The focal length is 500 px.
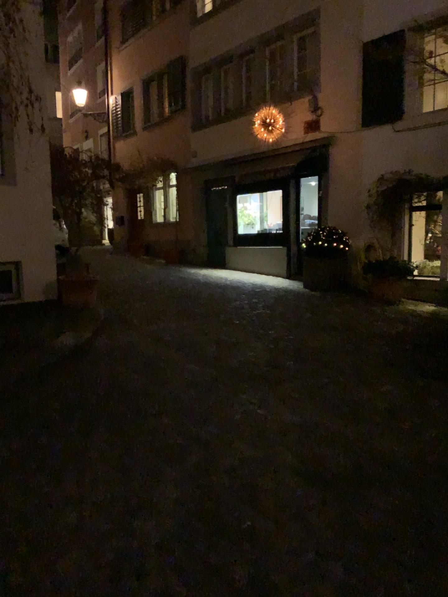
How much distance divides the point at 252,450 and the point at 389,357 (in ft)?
7.86

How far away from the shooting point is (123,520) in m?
2.22

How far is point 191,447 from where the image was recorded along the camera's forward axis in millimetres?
2943

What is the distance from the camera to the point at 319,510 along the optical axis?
2297 millimetres

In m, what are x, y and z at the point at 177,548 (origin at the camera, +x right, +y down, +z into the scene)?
(-0.19, 1.04, 2.02)

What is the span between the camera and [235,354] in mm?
4938

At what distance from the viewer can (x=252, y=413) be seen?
3.48 metres

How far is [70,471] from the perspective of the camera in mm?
2654

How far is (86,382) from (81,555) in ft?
7.24

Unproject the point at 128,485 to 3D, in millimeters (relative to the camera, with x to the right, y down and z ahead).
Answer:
(-482, 983, 2525)

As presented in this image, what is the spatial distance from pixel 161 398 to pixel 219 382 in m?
0.58

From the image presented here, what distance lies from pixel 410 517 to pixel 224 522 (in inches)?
33.5

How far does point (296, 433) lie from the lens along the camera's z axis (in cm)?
314

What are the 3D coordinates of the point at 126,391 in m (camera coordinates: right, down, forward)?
(-0.76, 0.78, 3.89)

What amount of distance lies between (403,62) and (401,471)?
344 cm

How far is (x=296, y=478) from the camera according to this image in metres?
2.59

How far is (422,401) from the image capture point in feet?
12.1
